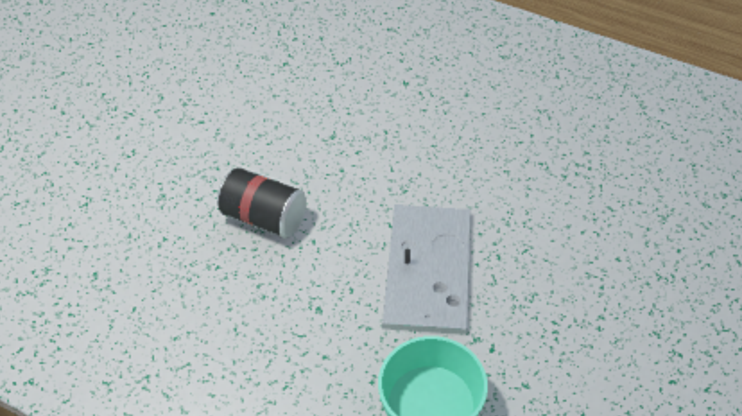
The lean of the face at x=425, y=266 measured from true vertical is 90 degrees.
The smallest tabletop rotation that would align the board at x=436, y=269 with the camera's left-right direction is 84 degrees.
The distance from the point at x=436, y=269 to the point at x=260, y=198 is 27 centimeters.
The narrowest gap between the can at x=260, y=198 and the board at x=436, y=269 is 13 centimeters.
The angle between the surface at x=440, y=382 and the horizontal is 0 degrees.
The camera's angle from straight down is 41 degrees.
